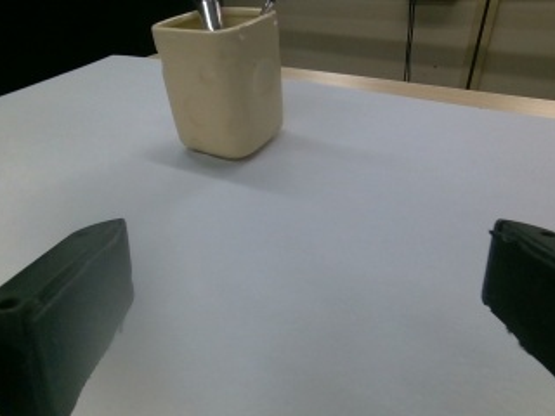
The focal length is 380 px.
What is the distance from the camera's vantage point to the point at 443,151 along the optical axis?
32.3cm

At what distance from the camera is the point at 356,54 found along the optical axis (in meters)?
1.495

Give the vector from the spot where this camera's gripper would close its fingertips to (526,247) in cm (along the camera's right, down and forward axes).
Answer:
(4.4, 0.0, -3.4)

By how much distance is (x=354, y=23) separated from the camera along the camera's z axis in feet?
4.696

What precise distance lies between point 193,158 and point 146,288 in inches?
5.94

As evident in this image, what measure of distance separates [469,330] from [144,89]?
1.540 feet

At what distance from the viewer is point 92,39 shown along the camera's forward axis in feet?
2.973

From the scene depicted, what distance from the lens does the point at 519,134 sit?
33.6 cm

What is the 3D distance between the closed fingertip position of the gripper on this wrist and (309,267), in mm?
122

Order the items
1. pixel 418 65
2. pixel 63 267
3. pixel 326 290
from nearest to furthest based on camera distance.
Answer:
1. pixel 63 267
2. pixel 326 290
3. pixel 418 65

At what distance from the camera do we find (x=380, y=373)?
175mm

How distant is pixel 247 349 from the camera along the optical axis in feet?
0.623

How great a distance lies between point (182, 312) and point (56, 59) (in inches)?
34.71

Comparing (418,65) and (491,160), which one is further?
(418,65)

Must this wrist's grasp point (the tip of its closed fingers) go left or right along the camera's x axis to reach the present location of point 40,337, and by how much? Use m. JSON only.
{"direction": "left", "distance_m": 0.045}

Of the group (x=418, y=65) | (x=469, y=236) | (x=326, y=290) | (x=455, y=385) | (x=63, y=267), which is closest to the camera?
(x=63, y=267)

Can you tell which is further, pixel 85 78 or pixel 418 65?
pixel 418 65

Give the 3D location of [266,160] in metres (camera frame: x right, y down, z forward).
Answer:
(-0.010, -0.042, 0.332)

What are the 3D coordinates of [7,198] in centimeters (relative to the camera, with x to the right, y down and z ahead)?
(-22.9, -0.8, 31.4)

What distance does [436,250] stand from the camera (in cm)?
23.4

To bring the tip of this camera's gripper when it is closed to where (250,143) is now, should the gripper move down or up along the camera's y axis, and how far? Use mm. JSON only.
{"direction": "up", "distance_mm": 64}

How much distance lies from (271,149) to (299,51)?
55.35 inches

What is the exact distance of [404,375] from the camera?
17.4 centimetres

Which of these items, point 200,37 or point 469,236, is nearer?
point 469,236

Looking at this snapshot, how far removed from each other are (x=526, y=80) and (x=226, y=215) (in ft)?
4.644

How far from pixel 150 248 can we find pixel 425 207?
0.636 ft

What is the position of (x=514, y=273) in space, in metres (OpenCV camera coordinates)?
(0.051, 0.014, 0.082)
